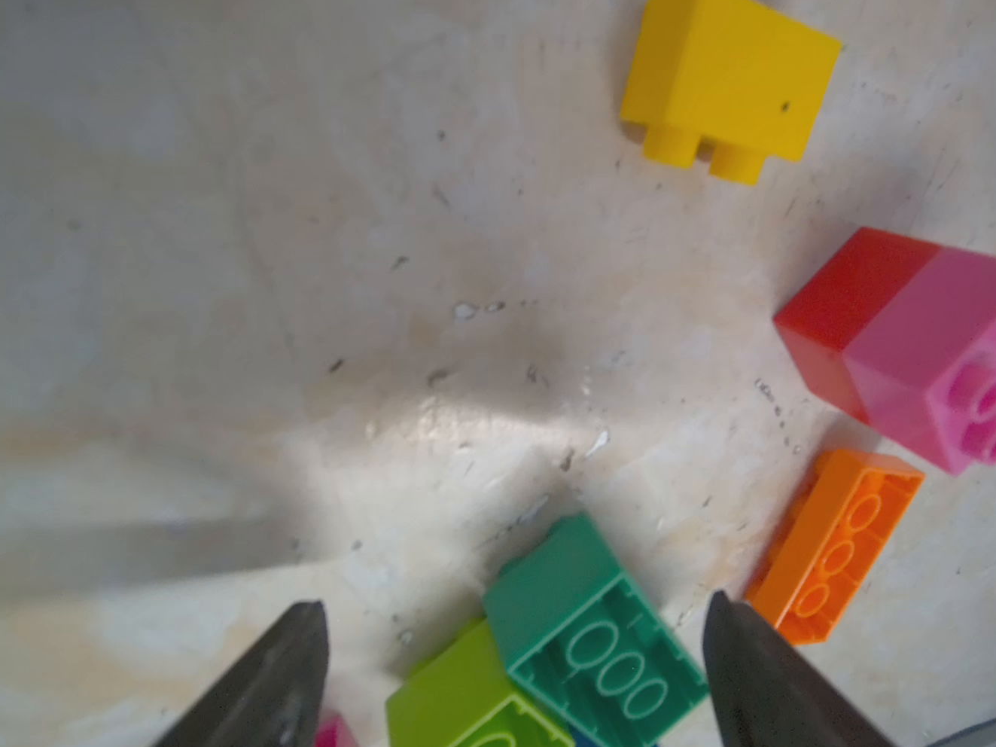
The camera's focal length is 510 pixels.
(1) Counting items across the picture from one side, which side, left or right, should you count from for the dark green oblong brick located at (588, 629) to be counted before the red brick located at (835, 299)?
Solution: Left.
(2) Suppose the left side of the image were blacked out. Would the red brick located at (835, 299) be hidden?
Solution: No.
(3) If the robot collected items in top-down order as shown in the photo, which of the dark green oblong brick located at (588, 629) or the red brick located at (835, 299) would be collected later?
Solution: The dark green oblong brick.
